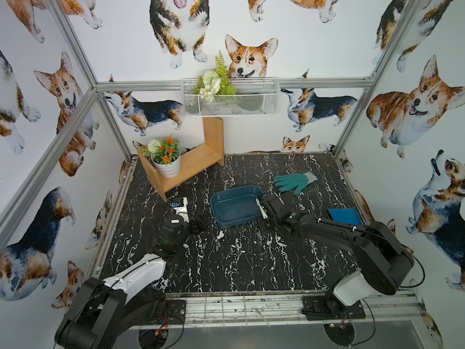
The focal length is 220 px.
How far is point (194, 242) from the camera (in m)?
0.92
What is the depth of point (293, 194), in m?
1.07
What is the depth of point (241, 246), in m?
0.91
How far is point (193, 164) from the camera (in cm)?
110.5
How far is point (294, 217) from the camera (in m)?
0.67
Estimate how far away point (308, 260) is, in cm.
86.6
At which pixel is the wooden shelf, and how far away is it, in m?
(197, 159), 1.162 m
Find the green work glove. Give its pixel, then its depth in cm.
(299, 182), 110.1 cm
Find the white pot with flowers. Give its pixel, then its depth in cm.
(165, 153), 94.3 cm
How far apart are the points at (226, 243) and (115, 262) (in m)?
0.45
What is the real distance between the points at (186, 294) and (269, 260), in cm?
33.9
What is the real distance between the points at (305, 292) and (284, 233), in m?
0.31
